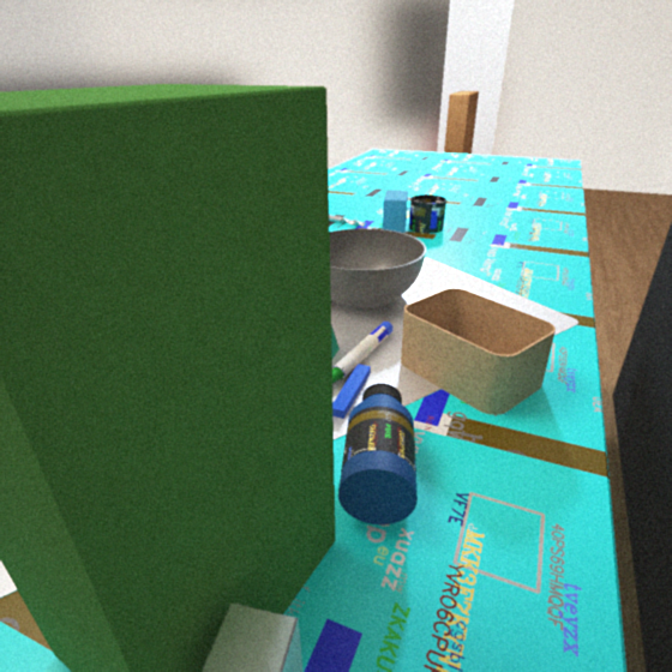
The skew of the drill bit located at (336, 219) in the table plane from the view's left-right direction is 36°.
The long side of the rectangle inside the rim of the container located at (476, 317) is 10.8 cm.
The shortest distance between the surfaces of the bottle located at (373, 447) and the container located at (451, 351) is 6.0 cm.
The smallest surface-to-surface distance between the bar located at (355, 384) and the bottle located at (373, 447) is 1.8 cm.
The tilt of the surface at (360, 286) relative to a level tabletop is 77°.
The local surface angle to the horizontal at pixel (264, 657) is 0°.
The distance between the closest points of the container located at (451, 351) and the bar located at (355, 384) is 3.3 cm.
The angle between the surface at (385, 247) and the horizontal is 74°.
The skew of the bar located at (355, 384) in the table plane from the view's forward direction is 22°.
